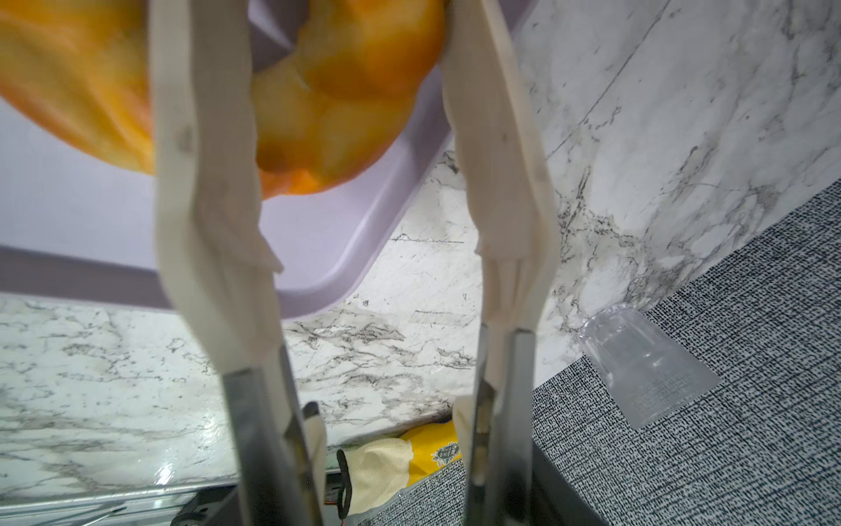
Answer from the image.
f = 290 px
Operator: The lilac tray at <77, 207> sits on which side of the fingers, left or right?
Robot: left
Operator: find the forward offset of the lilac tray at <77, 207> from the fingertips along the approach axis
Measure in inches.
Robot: 1.2
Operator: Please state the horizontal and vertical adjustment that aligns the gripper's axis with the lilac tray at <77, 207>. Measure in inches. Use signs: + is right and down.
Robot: [-4.1, -2.3]
